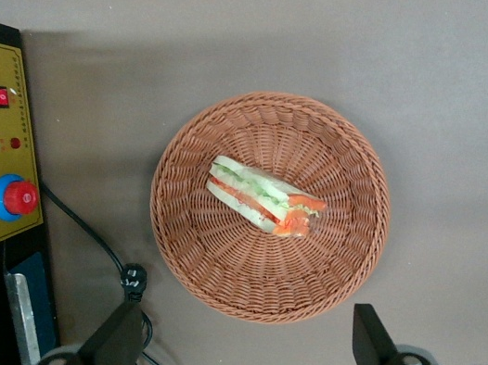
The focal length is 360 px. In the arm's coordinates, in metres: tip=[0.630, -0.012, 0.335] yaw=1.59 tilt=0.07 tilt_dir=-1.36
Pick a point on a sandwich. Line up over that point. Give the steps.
Sandwich: pixel (261, 199)
Going straight down, the gripper lands at: (277, 209)
Error right in the picture ≈ -0.019 m
Error up in the picture ≈ 0.006 m
Picture right, in the arm's axes = (cos(yaw), sin(yaw)) = (cos(1.59), sin(1.59)) = (-0.019, 1.000)
Picture up, in the arm's axes = (-sin(yaw), cos(yaw)) = (-1.000, -0.019)
Move = error right × picture right + error up × picture up = -0.019 × (-0.019, 1.000) + 0.006 × (-1.000, -0.019) = (-0.006, -0.019) m
New position = tip + move = (0.630, -0.012) + (-0.006, -0.019) = (0.624, -0.031) m
Length of the move = √((-0.006)² + (-0.019)²) = 0.01992 m
Lined up already (within 0.02 m)? 0.01992 < 0.02, so yes
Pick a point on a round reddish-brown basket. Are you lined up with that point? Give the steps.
Round reddish-brown basket: pixel (168, 235)
Going straight down, the gripper lands at: (277, 209)
Error right in the picture ≈ -0.147 m
Error up in the picture ≈ -0.053 m
Picture right, in the arm's axes = (cos(yaw), sin(yaw)) = (cos(1.59), sin(1.59)) = (-0.019, 1.000)
Picture up, in the arm's axes = (-sin(yaw), cos(yaw)) = (-1.000, -0.019)
Move = error right × picture right + error up × picture up = -0.147 × (-0.019, 1.000) + (-0.053) × (-1.000, -0.019) = (0.056, -0.146) m
New position = tip + move = (0.630, -0.012) + (0.056, -0.146) = (0.686, -0.158) m
Length of the move = √(0.056² + (-0.146)²) = 0.156 m
Lined up (within 0.02 m)? 0.156 ≥ 0.02, so no
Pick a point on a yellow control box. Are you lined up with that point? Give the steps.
Yellow control box: pixel (6, 144)
Going straight down, the gripper lands at: (277, 209)
Error right in the picture ≈ -0.328 m
Error up in the picture ≈ 0.068 m
Picture right, in the arm's axes = (cos(yaw), sin(yaw)) = (cos(1.59), sin(1.59)) = (-0.019, 1.000)
Picture up, in the arm's axes = (-sin(yaw), cos(yaw)) = (-1.000, -0.019)
Move = error right × picture right + error up × picture up = -0.328 × (-0.019, 1.000) + 0.068 × (-1.000, -0.019) = (-0.062, -0.329) m
New position = tip + move = (0.630, -0.012) + (-0.062, -0.329) = (0.568, -0.341) m
Length of the move = √((-0.062)² + (-0.329)²) = 0.335 m
Lined up (within 0.02 m)? 0.335 ≥ 0.02, so no
